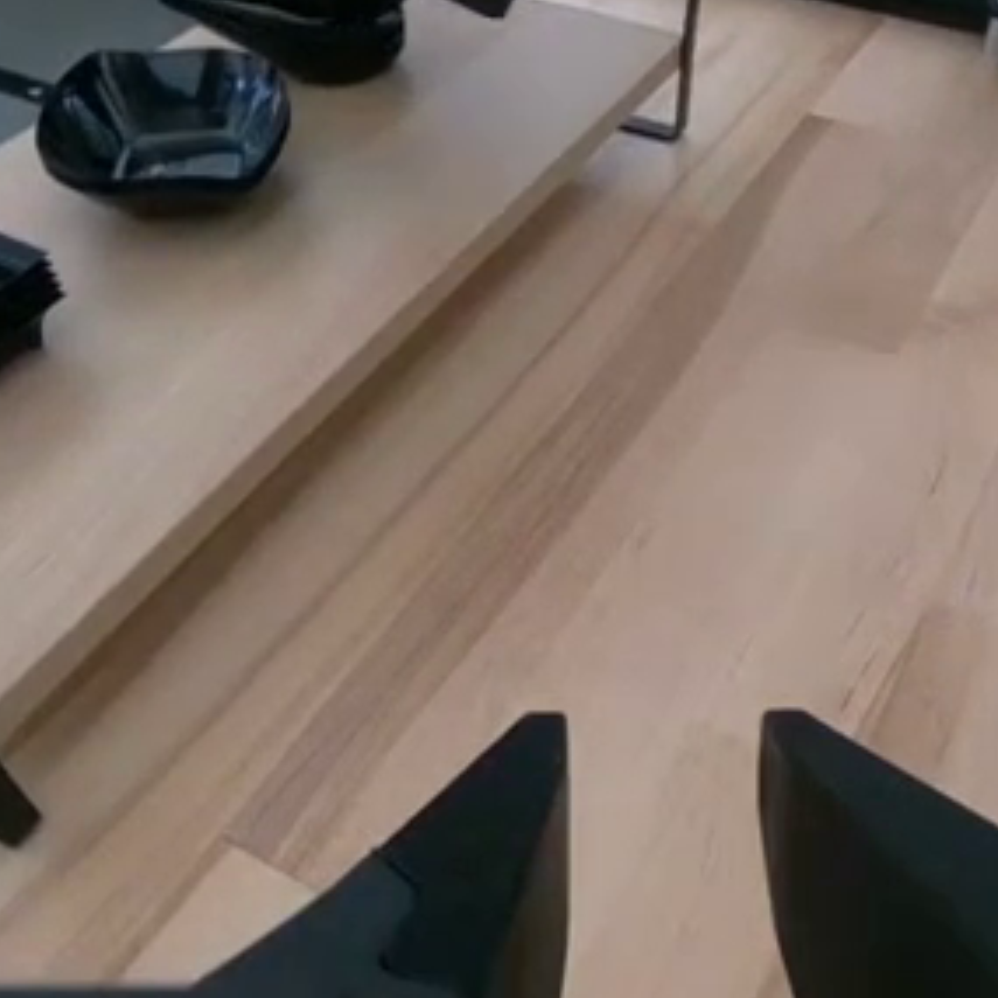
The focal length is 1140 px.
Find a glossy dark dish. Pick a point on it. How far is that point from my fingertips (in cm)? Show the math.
Where the fingertips would meet: at (674, 775), depth ≈ 11.0 cm
Glossy dark dish: at (159, 120), depth ≈ 39.2 cm
Forward = object depth − fingertip depth = 39.2 − 11.0 = 28.2 cm
Right of the fingertips ≈ -15.3 cm
Down from the fingertips ≈ -17.8 cm
Straight-line distance = √(forward² + right² + down²) = √(28.2² + (-15.3)² + (-17.8)²) = 36.7 cm
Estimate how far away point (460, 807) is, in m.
0.083
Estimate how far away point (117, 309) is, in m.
0.369
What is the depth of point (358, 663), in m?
0.335
